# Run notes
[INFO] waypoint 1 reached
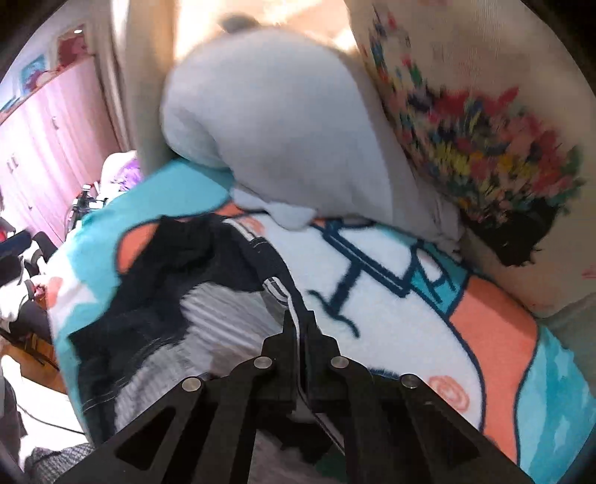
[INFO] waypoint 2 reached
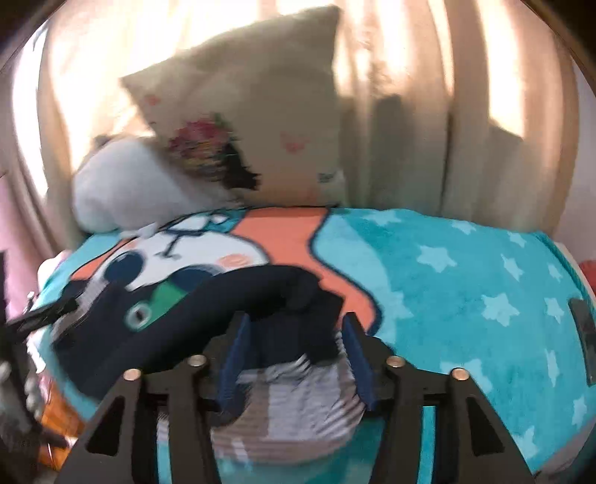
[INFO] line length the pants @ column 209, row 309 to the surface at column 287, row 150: 22.0 cm.
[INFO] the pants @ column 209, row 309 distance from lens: 14.3 cm.
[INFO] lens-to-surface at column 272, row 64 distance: 18.3 cm.
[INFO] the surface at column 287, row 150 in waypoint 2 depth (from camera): 27.3 cm.
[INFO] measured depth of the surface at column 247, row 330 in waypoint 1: 14.9 cm.
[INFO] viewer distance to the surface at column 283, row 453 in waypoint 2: 9.6 cm.
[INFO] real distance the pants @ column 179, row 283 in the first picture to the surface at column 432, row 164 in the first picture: 23.0 cm.
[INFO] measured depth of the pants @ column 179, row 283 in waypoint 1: 17.0 cm.
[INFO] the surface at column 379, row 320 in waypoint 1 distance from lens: 16.9 cm.
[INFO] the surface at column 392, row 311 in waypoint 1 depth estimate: 17.3 cm.
